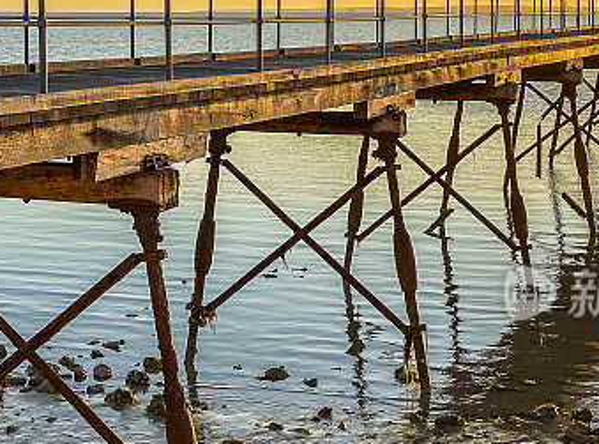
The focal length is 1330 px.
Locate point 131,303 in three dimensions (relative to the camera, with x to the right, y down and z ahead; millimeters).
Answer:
(-2017, 976, 15890)

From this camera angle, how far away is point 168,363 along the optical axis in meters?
8.11

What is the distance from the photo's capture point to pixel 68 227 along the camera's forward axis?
22218mm

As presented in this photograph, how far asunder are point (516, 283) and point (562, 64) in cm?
661

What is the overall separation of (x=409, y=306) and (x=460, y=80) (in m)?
4.57

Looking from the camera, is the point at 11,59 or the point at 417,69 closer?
the point at 417,69

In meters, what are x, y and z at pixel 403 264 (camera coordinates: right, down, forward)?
(0.98, 0.41, 12.73)

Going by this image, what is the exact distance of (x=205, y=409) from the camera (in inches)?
461

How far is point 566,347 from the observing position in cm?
1434

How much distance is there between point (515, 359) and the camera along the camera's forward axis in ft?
45.1

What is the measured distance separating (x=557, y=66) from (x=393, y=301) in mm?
7891

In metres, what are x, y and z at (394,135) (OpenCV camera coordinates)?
(0.91, -0.83, 12.98)

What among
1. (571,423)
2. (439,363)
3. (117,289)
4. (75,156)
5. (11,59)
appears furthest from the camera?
(11,59)

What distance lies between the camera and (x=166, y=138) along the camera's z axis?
28.3ft

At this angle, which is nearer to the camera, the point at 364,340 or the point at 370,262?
the point at 364,340

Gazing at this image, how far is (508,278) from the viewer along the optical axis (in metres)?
17.9

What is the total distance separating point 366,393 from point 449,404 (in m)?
0.77

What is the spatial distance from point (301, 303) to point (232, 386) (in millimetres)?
3710

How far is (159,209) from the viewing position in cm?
853

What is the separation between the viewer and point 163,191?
27.4 ft

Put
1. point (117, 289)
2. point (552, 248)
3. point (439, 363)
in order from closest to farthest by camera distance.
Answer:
point (439, 363) < point (117, 289) < point (552, 248)

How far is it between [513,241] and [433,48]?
3136mm

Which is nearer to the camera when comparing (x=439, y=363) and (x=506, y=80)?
(x=439, y=363)
